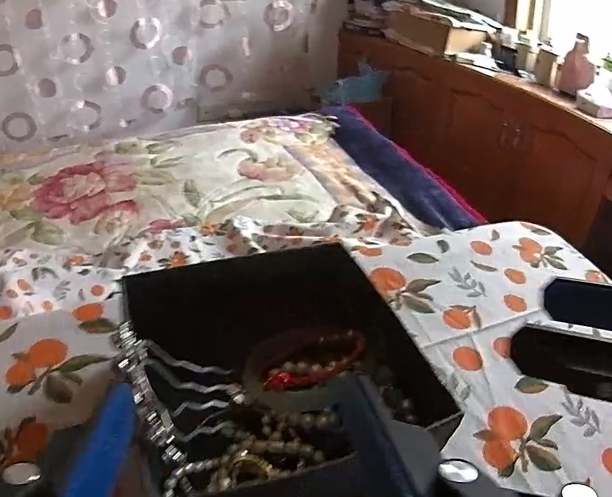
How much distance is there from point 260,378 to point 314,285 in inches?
2.48

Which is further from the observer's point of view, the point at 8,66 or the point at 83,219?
the point at 8,66

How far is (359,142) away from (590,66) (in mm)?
926

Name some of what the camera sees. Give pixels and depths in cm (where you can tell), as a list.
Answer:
- silver wavy hair comb [170, 397]
- black open box [242, 282]: 23.8 cm
- floral quilt [113, 189]: 96.7 cm
- red bead bracelet [313, 355]

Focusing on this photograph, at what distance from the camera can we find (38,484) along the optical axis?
5.8cm

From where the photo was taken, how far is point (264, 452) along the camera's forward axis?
187mm

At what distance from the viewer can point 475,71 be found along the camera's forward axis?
1430 mm

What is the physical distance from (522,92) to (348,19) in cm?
112.0

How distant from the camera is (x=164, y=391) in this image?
0.170 metres

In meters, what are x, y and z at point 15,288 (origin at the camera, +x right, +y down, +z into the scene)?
(-0.409, 0.053, 0.524)

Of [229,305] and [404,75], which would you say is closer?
[229,305]

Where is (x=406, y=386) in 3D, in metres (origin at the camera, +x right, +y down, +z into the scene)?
(0.049, 0.064, 0.198)

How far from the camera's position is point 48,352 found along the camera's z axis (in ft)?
0.770

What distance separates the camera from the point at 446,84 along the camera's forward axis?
156.9cm

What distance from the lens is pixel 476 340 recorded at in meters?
0.279

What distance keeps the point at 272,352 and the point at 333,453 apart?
0.235 ft

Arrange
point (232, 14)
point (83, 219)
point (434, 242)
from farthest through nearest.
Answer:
1. point (232, 14)
2. point (83, 219)
3. point (434, 242)

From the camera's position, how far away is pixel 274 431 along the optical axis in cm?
19.5
